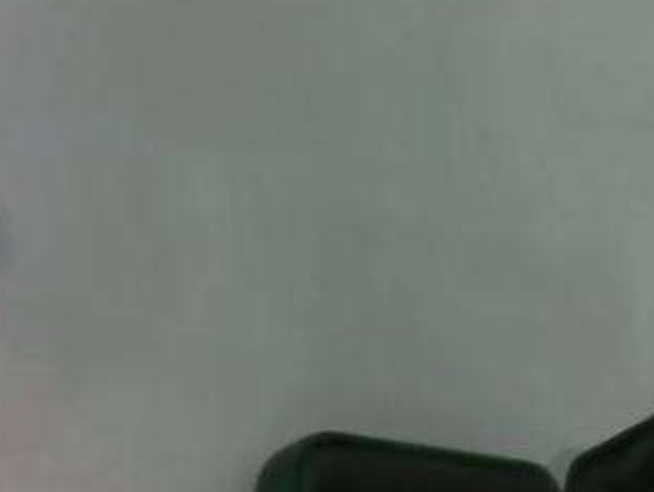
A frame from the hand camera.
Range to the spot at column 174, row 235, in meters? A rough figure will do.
0.24
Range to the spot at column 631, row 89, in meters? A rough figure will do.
0.31
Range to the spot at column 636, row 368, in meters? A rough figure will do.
0.29
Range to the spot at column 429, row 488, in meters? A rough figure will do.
0.23
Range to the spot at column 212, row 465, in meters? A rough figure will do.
0.23
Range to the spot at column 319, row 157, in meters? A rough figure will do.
0.26
